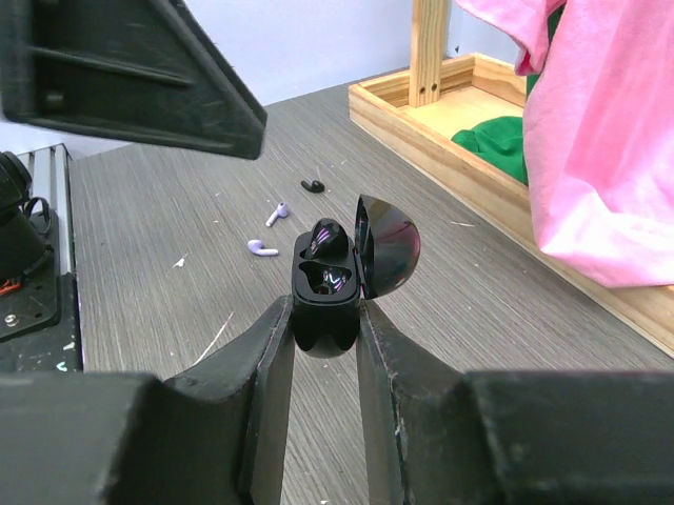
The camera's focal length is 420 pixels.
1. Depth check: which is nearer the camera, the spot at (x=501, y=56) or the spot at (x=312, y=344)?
the spot at (x=312, y=344)
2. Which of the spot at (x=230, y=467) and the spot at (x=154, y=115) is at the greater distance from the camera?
the spot at (x=154, y=115)
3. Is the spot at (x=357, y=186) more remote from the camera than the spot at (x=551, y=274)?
yes
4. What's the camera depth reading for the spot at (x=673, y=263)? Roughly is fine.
roughly 28 cm
